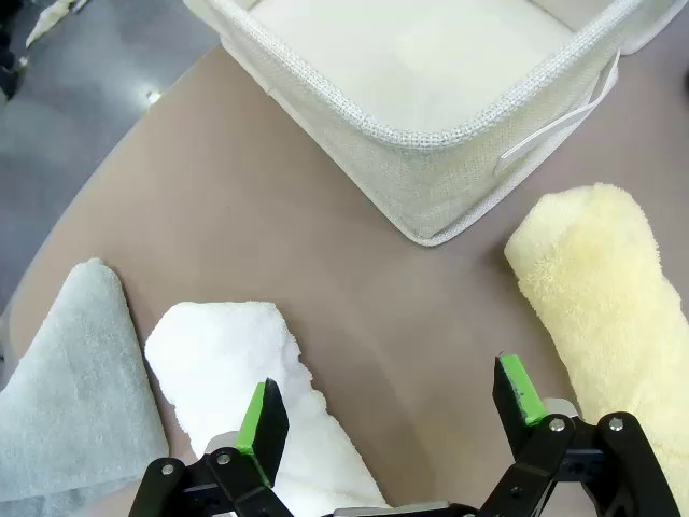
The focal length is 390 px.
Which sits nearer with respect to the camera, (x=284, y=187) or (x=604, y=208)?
(x=604, y=208)

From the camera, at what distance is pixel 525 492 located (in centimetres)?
6.7

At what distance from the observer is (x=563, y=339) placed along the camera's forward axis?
6.91 inches

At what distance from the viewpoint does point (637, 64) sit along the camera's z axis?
0.810 ft

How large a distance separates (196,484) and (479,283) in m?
0.204

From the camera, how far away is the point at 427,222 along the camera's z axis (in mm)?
195

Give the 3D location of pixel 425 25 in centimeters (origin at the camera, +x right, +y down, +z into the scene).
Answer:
(6.9, -18.5, 25.5)

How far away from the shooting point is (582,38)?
0.119m

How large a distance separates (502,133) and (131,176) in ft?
0.844

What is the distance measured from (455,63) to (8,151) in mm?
1975

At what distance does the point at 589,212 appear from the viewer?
6.60 inches

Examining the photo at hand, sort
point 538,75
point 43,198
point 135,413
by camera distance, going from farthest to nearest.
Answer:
point 43,198 → point 135,413 → point 538,75

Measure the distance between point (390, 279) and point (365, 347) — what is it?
0.045m

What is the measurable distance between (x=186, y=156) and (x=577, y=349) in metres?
0.279

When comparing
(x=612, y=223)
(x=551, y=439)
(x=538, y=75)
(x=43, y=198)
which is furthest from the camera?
(x=43, y=198)

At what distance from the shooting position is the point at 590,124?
0.793 ft

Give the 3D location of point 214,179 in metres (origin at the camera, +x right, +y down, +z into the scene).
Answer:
(-0.085, -0.061, 0.261)

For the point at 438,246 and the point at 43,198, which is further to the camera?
the point at 43,198

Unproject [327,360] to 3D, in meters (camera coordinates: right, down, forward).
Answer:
(-0.005, 0.058, 0.238)

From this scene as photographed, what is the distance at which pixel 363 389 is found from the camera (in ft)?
0.769

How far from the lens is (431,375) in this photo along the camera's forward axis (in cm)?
23.3

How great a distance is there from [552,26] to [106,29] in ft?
6.274

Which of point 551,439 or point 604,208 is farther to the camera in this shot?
point 604,208
